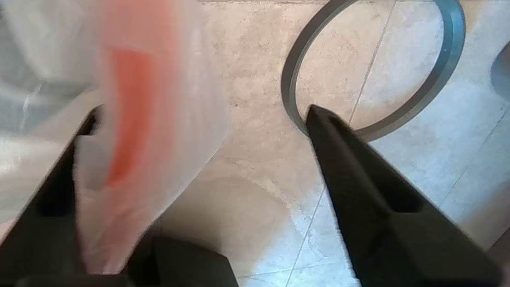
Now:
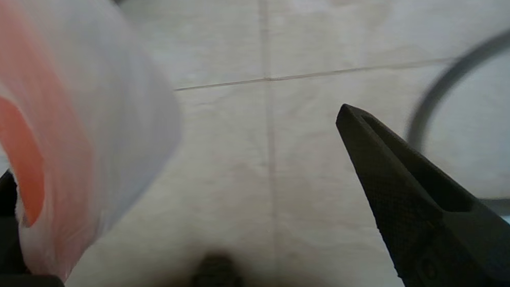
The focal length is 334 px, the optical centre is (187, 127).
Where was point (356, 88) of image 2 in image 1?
[244, 20]
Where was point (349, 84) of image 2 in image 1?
[238, 14]
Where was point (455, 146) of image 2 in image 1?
[319, 85]
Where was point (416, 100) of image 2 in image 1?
[294, 37]
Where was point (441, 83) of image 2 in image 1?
[315, 22]
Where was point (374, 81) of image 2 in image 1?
[261, 14]
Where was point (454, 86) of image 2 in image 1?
[324, 27]
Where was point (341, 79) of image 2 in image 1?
[231, 8]
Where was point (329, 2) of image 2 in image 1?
out of view
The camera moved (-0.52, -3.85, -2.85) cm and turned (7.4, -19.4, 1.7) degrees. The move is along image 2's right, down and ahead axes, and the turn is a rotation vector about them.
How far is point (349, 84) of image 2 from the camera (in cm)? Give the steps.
Match in image 1: (238, 14)
Lens distortion: small
With the camera's turn undone = (238, 14) rotated by (-7.4, 19.4, -1.7) degrees = (358, 47)
Parallax in y = 47 − 84 = -37 px
Pixels from centre = 47 − 127 = -80 px
Depth = (focal length × move down − pixels from centre × move ahead) ÷ parallax = (334 × (-3.85) − (-80) × (-2.85)) ÷ (-37) = (-1285.9 − 228) ÷ (-37) = -1513.9 ÷ (-37) = 40.9 cm
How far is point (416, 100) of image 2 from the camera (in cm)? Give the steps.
Match in image 1: (294, 37)
Lens distortion: small
With the camera's turn undone = (294, 37) rotated by (-7.4, 19.4, -1.7) degrees = (431, 64)
Parallax in y = 64 − 100 = -36 px
Pixels from centre = 64 − 127 = -63 px
Depth = (focal length × move down − pixels from centre × move ahead) ÷ parallax = (334 × (-3.85) − (-63) × (-2.85)) ÷ (-36) = (-1285.9 − 179.55) ÷ (-36) = -1465.45 ÷ (-36) = 40.7 cm
